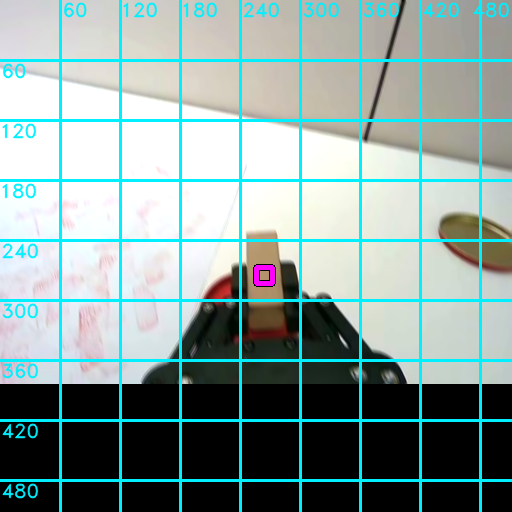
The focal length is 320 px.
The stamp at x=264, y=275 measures 0.7 inches across.
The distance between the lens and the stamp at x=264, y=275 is 6.2 inches.
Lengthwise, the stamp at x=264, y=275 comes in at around 1.9 inches.
